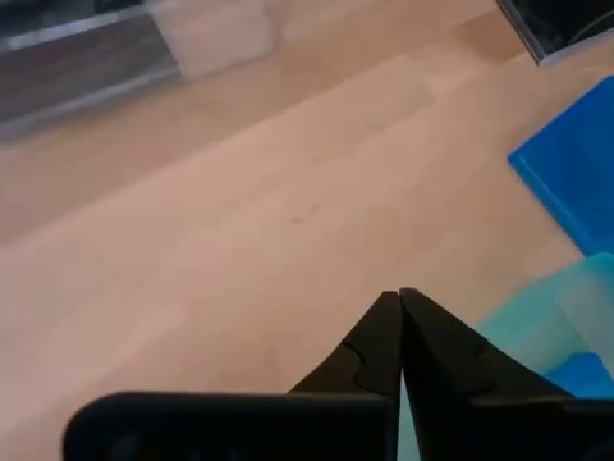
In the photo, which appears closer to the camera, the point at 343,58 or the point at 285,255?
the point at 285,255

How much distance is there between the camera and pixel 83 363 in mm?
248

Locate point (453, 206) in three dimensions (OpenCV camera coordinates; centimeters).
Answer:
(11.2, -1.8, 30.7)

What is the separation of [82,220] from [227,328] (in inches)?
4.36

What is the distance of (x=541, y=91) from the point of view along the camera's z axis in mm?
346

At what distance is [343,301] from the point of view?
0.911 ft

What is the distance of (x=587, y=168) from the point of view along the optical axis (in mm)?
323

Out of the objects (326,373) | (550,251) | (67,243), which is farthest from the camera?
(550,251)

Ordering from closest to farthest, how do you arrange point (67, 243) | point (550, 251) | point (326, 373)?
1. point (326, 373)
2. point (67, 243)
3. point (550, 251)

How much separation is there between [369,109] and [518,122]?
13.2 cm

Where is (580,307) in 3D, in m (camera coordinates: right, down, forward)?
(0.212, 0.060, 0.300)

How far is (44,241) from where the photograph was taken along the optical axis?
0.859ft

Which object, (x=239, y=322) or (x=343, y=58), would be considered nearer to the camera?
(x=239, y=322)

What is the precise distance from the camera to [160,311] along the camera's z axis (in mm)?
261

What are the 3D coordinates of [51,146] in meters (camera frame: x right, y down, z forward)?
(-0.160, -0.053, 0.276)

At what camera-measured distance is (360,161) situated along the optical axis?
1.000 ft

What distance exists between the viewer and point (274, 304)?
271 mm

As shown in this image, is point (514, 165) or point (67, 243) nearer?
point (67, 243)

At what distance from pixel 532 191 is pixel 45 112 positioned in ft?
1.16

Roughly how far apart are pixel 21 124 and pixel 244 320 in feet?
0.61

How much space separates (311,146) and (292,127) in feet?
0.07

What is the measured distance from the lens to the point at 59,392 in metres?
0.24

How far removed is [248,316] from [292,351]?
0.04 meters
